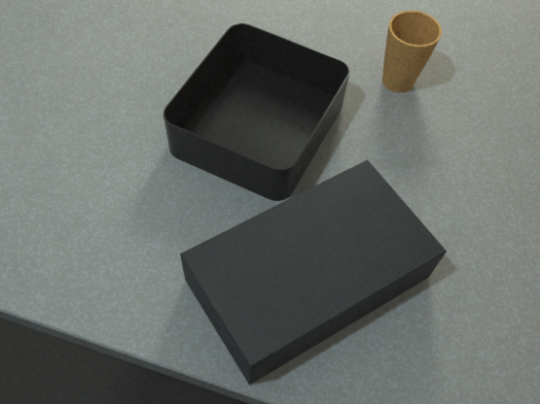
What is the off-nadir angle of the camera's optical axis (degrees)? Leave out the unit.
34
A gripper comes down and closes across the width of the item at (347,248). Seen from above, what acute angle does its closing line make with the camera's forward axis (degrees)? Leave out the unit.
32
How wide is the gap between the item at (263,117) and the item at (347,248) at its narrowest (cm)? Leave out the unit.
3.3
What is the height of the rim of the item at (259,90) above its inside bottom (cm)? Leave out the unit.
5.6
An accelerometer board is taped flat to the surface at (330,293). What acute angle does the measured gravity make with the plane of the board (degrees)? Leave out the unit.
90
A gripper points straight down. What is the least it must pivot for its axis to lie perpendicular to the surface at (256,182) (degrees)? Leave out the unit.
90
